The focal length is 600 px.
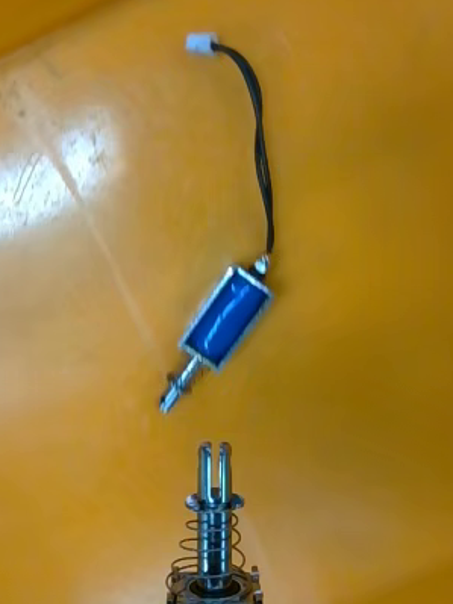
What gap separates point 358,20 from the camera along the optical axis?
0.179 m

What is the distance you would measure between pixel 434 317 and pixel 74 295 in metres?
0.116

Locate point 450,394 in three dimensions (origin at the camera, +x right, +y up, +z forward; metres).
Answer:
(0.075, -0.031, 0.198)

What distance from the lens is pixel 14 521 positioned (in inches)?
7.99

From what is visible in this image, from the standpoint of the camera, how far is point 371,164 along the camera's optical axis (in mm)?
186

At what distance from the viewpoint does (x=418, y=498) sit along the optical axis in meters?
0.204

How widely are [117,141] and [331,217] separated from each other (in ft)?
0.226

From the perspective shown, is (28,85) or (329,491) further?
(329,491)

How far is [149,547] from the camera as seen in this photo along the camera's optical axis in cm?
20.5

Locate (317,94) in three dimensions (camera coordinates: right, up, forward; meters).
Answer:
(0.027, 0.061, 0.182)

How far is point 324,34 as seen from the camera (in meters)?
0.179

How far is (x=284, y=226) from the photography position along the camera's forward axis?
0.188 metres

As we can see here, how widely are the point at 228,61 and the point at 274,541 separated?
15.8 cm

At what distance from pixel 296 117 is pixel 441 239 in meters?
0.059

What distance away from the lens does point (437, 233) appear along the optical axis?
0.189 m

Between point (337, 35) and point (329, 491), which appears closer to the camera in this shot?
point (337, 35)

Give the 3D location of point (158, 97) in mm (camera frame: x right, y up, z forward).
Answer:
(-20, 60, 181)

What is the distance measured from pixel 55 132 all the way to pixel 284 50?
7.2 centimetres

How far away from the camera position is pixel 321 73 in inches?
7.13

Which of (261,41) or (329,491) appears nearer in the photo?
(261,41)

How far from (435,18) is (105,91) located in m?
0.098
